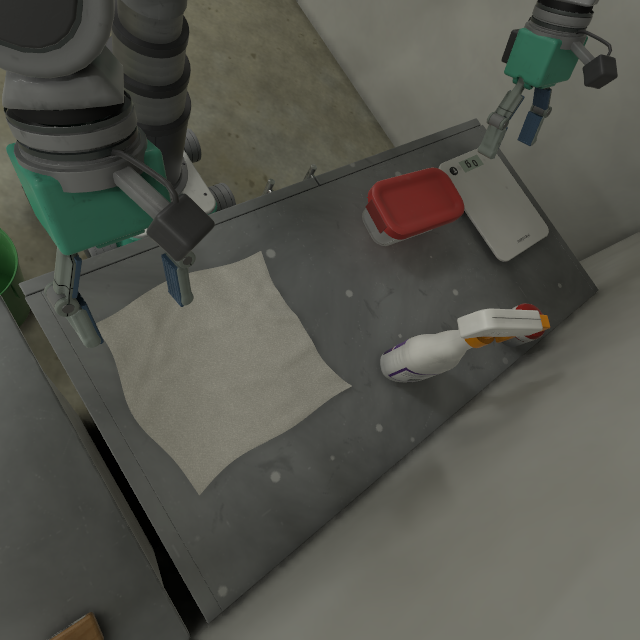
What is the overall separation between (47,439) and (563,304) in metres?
0.862

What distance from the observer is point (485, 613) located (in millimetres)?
259

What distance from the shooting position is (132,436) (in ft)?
1.679

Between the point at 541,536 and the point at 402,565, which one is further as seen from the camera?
the point at 402,565

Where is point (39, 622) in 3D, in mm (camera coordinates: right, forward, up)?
(-271, 431, -292)

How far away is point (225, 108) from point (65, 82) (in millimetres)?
1680

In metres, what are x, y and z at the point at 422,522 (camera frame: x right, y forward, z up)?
(0.095, 0.412, -0.187)

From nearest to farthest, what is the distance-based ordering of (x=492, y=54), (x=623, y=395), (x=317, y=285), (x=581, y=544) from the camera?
(x=581, y=544) → (x=623, y=395) → (x=317, y=285) → (x=492, y=54)

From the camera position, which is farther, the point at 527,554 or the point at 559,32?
the point at 559,32

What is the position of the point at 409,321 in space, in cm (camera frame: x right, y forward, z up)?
(14.2, 70.8, -0.2)

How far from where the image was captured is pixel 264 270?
2.103 feet

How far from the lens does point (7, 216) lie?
51.11 inches

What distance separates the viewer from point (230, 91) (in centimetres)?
174.9

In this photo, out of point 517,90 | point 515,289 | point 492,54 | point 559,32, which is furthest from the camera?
point 492,54

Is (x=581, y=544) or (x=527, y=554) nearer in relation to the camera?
(x=581, y=544)

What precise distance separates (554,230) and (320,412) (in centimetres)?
65.4

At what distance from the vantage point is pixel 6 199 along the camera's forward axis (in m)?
1.312

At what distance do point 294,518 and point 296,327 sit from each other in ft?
0.812

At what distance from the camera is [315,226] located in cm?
70.1

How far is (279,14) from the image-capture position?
6.534 feet

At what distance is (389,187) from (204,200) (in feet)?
1.868

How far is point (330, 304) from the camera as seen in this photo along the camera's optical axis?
0.665 metres

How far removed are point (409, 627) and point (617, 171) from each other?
1.512m
